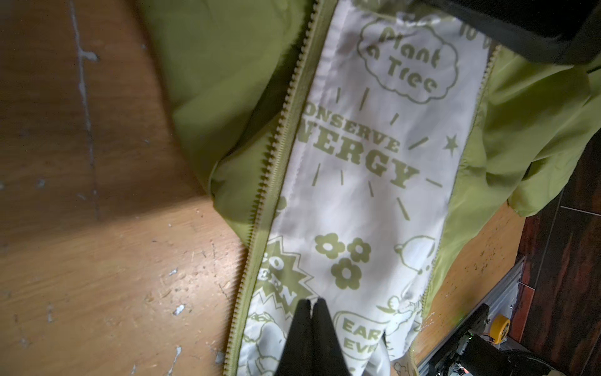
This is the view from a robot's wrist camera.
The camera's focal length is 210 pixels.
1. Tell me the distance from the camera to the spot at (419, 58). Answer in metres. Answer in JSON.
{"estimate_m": 0.098}
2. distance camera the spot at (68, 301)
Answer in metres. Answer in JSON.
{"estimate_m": 0.103}
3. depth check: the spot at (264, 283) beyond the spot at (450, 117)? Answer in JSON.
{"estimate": true}
